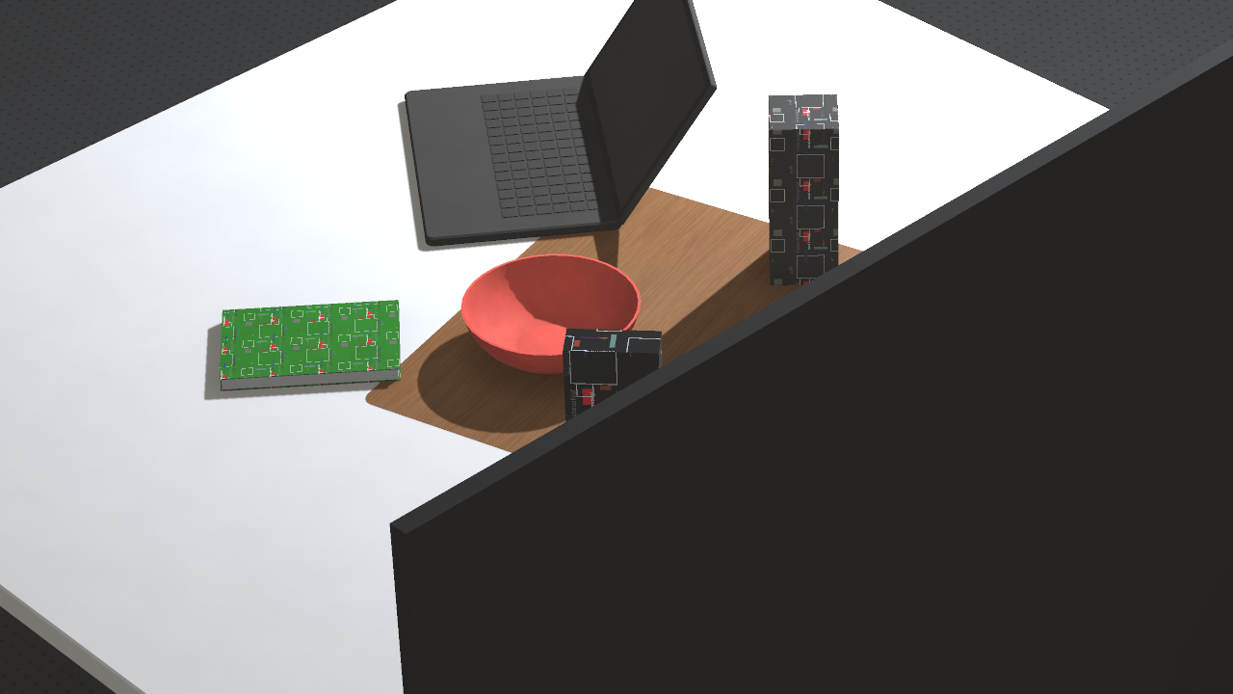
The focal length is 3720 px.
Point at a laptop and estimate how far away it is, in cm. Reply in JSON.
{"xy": [561, 135], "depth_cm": 423.6}
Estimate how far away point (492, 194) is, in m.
4.14
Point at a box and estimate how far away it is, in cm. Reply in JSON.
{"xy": [802, 187], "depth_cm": 392.4}
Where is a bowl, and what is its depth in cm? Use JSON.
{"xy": [544, 305], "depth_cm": 395.6}
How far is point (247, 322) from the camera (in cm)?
394.2
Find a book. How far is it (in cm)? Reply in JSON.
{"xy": [310, 345], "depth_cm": 390.3}
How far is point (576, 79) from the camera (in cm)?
433.9
